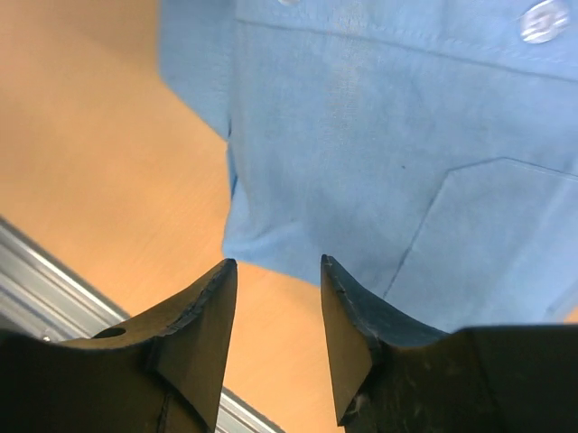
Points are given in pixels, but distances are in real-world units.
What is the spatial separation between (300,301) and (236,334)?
0.210 ft

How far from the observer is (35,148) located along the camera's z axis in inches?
9.19

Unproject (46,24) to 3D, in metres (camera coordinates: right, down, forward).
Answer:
(-0.135, -0.107, 0.195)

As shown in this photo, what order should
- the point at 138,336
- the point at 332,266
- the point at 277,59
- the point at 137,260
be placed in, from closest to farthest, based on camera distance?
the point at 138,336 < the point at 332,266 < the point at 277,59 < the point at 137,260

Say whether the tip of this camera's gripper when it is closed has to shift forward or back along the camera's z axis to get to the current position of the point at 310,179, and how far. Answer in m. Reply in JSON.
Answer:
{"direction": "forward", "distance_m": 0.032}

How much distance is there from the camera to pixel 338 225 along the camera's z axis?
0.19 meters

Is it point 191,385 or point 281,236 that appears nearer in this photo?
point 191,385

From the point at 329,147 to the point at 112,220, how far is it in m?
0.17

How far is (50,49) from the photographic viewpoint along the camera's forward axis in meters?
0.20

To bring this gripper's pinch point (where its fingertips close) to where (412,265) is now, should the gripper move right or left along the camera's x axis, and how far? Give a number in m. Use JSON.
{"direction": "right", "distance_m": 0.071}

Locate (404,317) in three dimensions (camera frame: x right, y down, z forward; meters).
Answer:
(0.027, 0.024, 0.085)

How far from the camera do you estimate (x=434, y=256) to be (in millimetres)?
186

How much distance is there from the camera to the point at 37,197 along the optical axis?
25.2cm

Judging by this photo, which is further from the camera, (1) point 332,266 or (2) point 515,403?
(1) point 332,266

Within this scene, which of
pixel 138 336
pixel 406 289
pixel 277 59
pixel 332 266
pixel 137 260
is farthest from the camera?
pixel 137 260

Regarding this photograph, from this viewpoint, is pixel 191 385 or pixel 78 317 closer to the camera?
pixel 191 385

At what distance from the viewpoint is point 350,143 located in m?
0.17

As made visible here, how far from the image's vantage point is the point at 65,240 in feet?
0.87

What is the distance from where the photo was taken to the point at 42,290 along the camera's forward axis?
11.75 inches

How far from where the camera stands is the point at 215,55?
172 millimetres

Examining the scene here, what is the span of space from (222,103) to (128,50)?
0.201 ft

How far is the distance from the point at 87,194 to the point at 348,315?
0.729 ft

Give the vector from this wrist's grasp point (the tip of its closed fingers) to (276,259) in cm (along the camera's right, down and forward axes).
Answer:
(-0.3, 0.5, 6.4)

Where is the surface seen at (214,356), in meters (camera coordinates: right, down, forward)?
(-0.022, 0.040, 0.104)

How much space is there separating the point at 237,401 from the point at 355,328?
0.28m

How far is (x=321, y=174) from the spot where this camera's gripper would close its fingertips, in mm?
54

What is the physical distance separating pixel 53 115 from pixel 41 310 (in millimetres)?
186
